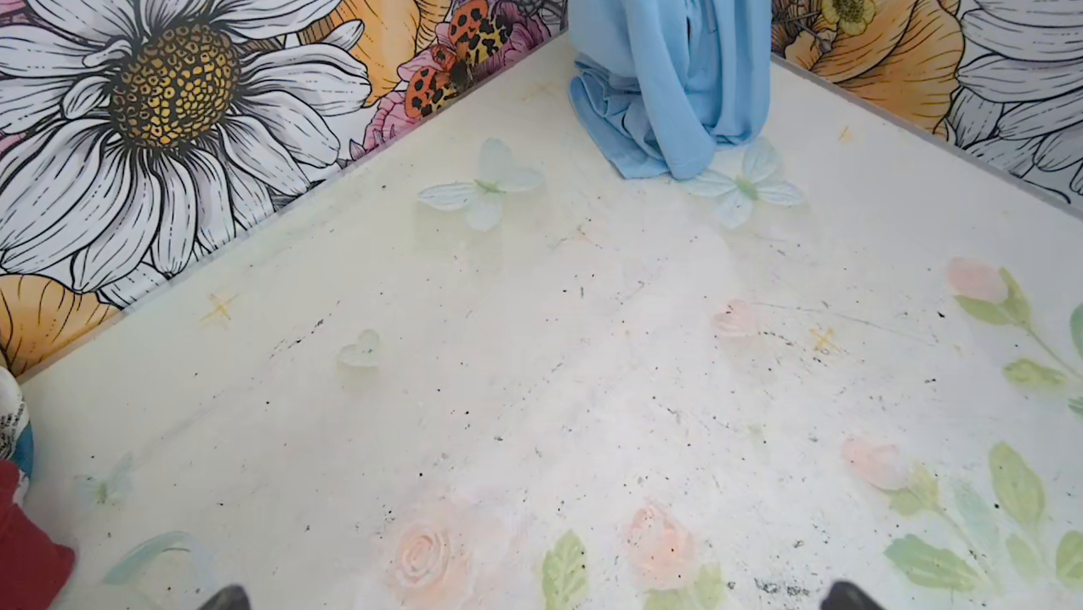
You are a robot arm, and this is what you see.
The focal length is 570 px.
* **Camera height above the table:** 38.9 cm
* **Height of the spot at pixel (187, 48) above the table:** 14.7 cm
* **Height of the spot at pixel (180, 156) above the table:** 7.6 cm
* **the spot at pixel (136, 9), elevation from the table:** 18.3 cm
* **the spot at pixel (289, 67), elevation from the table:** 9.9 cm
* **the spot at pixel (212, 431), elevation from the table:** 0.0 cm
